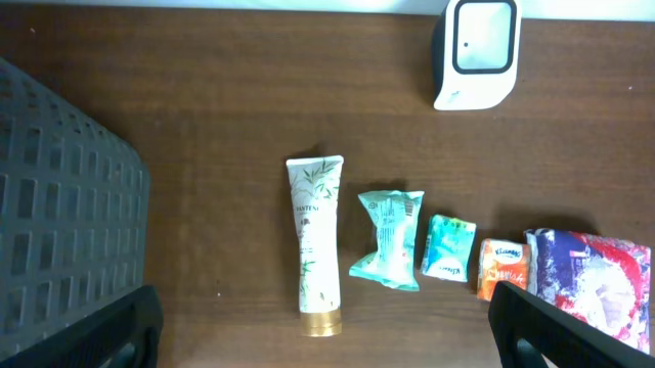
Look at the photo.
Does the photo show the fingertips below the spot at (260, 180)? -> yes
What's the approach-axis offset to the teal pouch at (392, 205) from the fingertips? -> approximately 277 mm
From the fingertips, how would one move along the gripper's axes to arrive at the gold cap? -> 10 mm to the left, 236 mm down, 199 mm forward
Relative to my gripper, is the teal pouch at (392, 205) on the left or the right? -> right
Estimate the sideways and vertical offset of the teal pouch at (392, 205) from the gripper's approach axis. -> 77 mm to the right, 127 mm down
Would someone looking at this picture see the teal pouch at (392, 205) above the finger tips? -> yes
